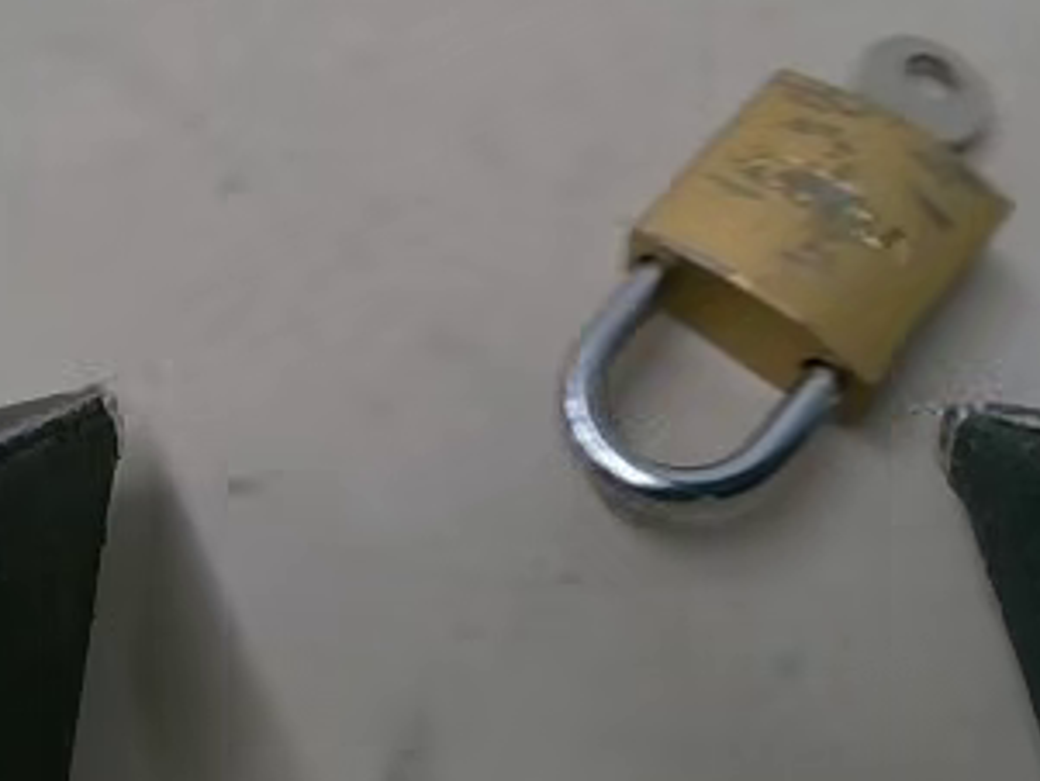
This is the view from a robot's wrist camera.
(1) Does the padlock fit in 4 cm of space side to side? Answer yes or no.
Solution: Yes.
